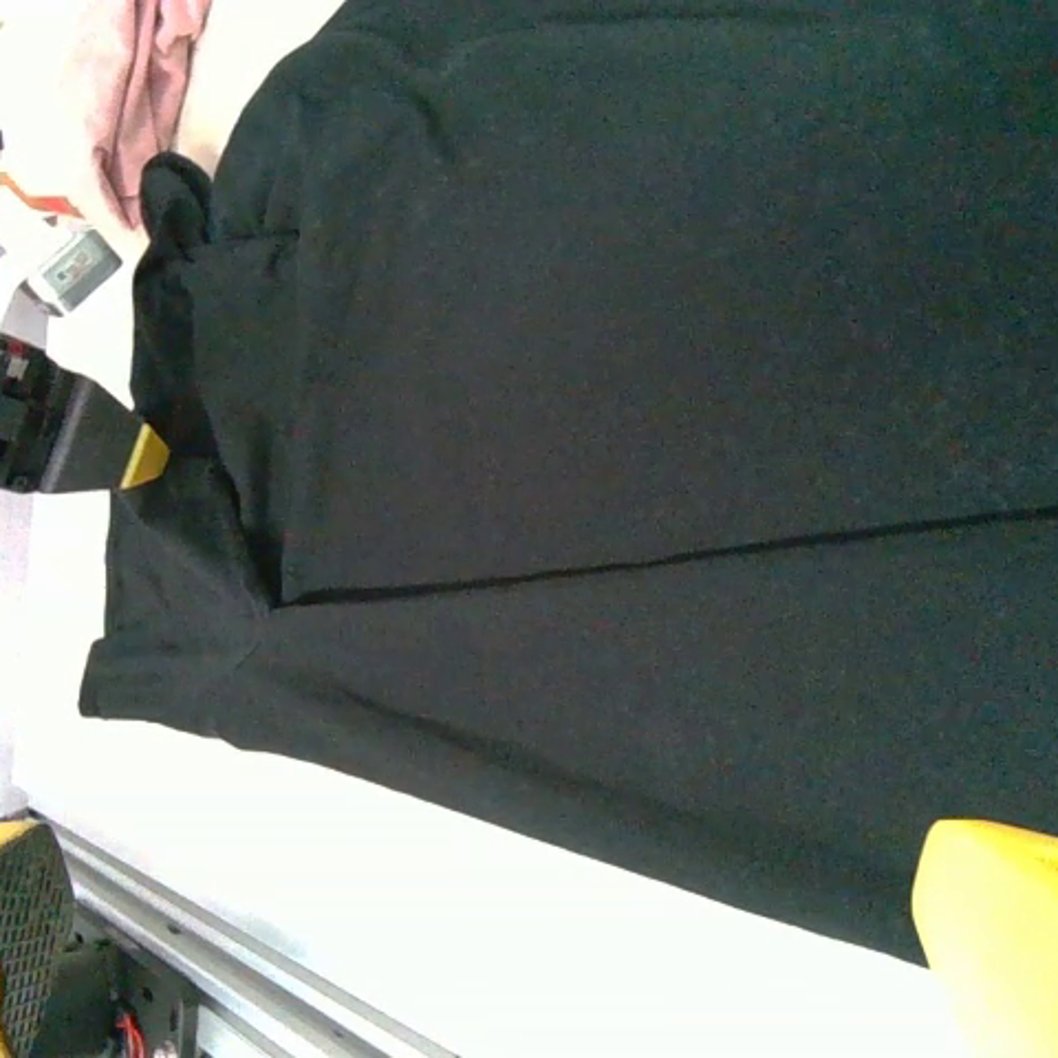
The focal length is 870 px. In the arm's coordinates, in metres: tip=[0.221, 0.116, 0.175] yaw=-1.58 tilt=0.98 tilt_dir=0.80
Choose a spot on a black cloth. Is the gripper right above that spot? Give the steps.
Black cloth: pixel (671, 395)
Going straight down, the gripper lands at: (992, 761)
Gap right in the picture ~ -0.084 m
Gap up in the picture ~ 0.109 m
Picture right, in the arm's axes = (cos(yaw), sin(yaw)) = (cos(-1.58), sin(-1.58)) = (-0.009, -1.000)
Picture up, in the arm's axes = (-sin(yaw), cos(yaw)) = (1.000, -0.009)
Move = gap right * picture right + gap up * picture up = -0.084 * (-0.009, -1.000) + 0.109 * (1.000, -0.009) = (0.110, 0.083) m
Goal = tip + move = (0.221, 0.116) + (0.110, 0.083) = (0.331, 0.199) m
Length of the move = sqrt(0.110**2 + 0.083**2) = 0.138 m
Lined up (within 0.02 m)? 0.138 >= 0.02, so no
